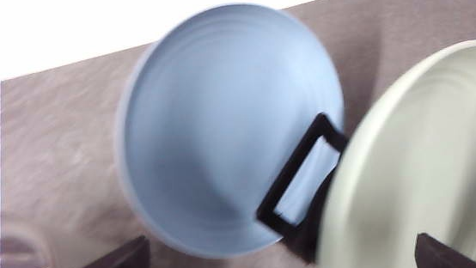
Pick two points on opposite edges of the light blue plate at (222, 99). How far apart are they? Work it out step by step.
Real size ≈ 19.9 cm
Edges: (160, 239), (286, 13)
Size in the image = √((286 - 160)² + (239 - 13)²) = 259 px
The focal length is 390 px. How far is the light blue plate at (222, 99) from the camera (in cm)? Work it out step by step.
Distance from the camera = focal length × real size / size in the image = 390 × 19.9 / 259 = 30.0 cm
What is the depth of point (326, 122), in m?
0.336
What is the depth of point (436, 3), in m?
0.434
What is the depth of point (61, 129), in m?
0.624
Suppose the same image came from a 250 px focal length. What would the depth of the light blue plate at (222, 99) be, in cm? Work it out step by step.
Distance from the camera = focal length × real size / size in the image = 250 × 19.9 / 259 = 19.2 cm
